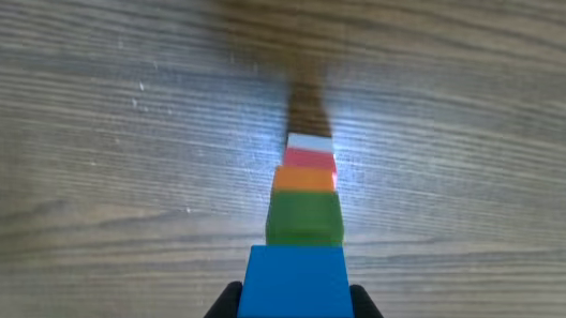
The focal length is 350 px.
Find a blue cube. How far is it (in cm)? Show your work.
Pixel: (295, 314)
Edges: (238, 315), (353, 315)
Span in pixels = 353 - 238 = 115 px
True span ≈ 2.5 cm
Depth = focal length × true span / span in pixels = 350 × 2.5 / 115 = 7.6 cm
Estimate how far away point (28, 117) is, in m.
0.206
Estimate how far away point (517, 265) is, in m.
0.247
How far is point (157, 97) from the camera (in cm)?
19.9
